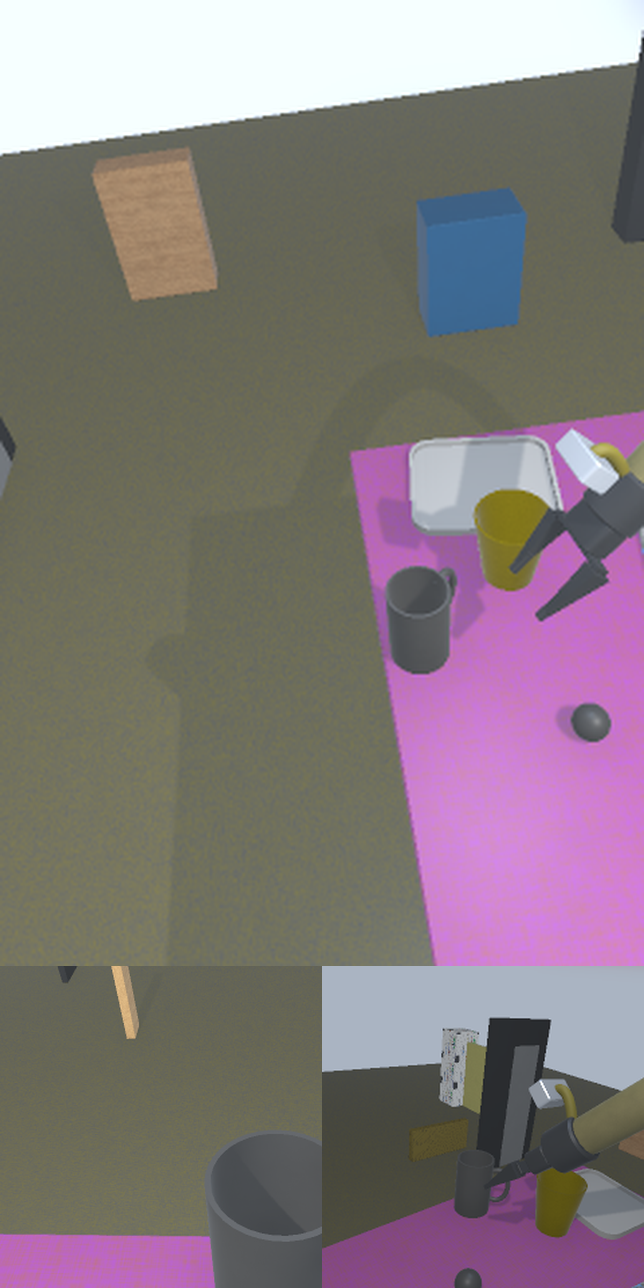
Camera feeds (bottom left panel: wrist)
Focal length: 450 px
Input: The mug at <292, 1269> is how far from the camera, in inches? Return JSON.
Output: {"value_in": 8.0}
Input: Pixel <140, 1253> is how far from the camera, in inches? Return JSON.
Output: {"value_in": 12.8}
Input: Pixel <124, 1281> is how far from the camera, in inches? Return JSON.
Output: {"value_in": 12.2}
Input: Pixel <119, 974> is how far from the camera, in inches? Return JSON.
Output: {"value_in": 80.6}
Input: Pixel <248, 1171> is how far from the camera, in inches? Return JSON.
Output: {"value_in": 10.1}
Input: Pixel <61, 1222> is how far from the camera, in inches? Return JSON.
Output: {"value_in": 57.7}
